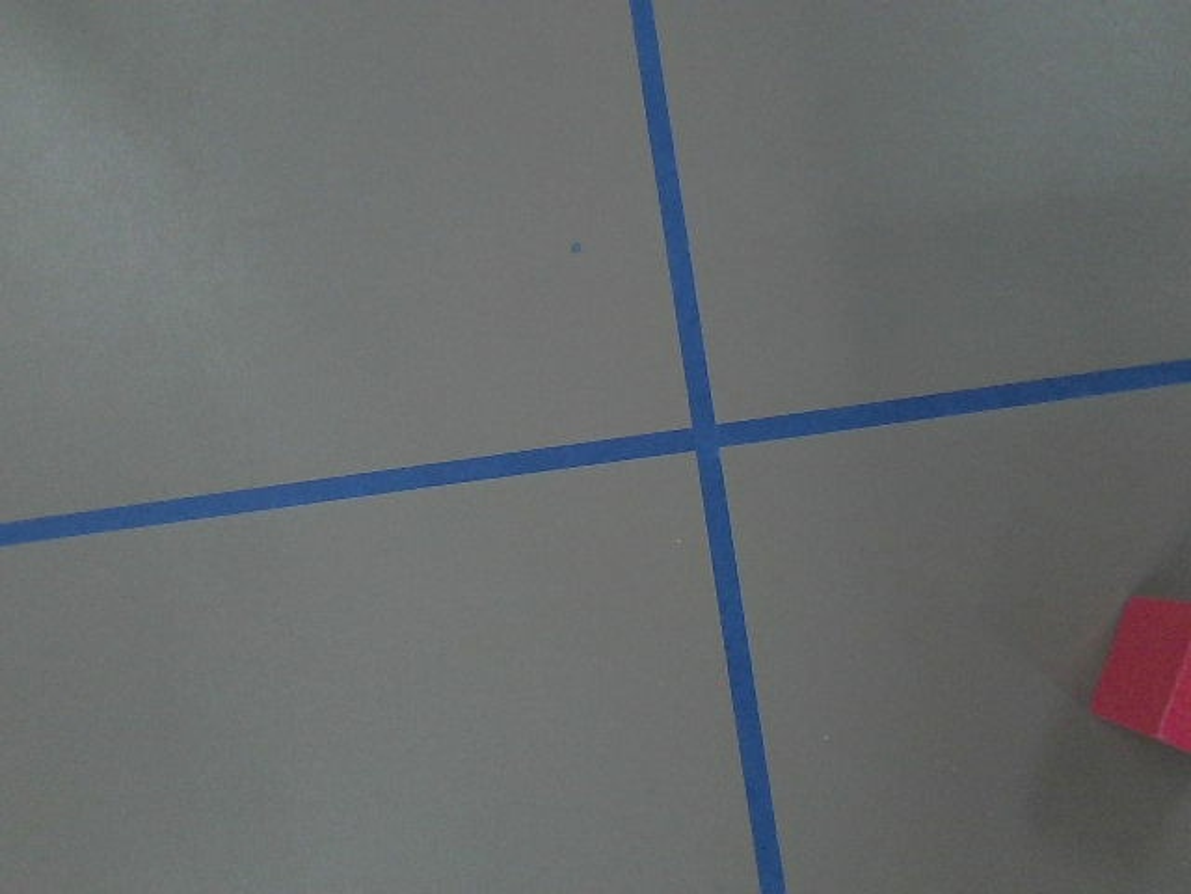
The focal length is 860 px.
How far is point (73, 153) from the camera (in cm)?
40.0
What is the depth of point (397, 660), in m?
0.370
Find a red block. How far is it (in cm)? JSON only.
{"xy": [1143, 693], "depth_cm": 32.7}
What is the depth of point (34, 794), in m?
0.373
